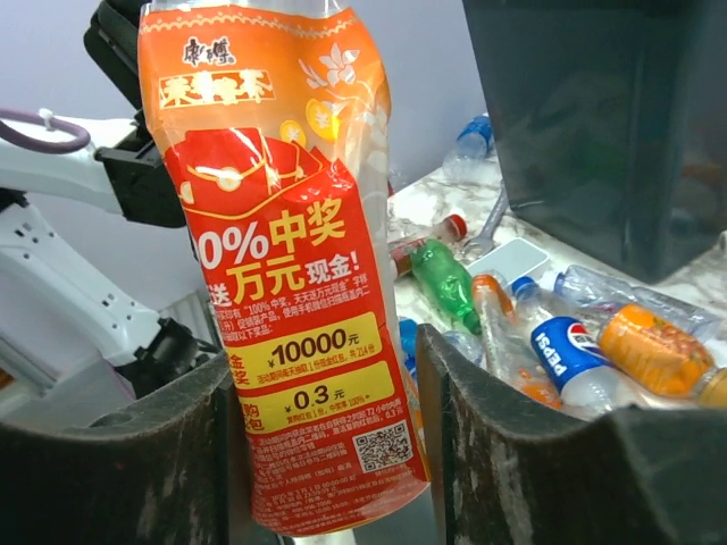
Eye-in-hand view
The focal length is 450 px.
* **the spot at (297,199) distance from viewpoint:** 95 mm.
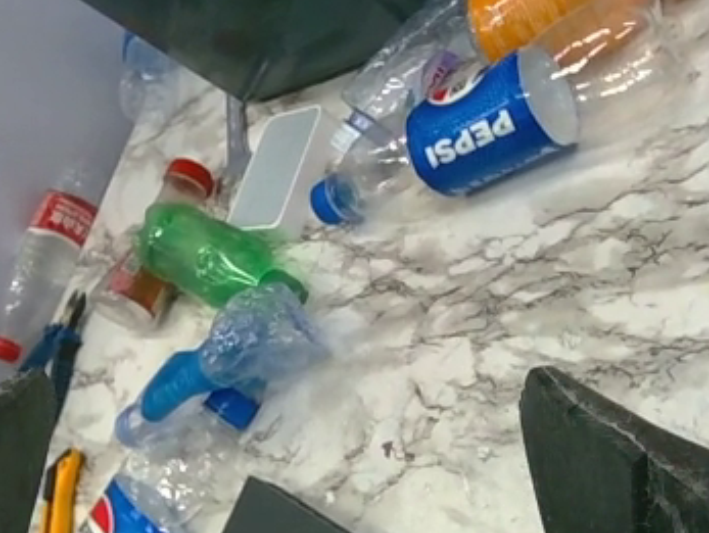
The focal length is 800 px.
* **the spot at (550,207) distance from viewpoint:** 429 mm.
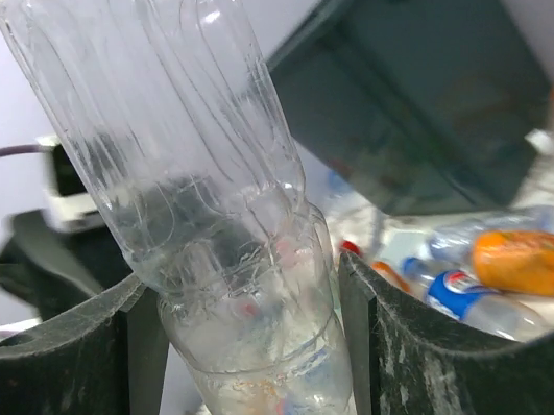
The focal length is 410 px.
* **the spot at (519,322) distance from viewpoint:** 359 mm.
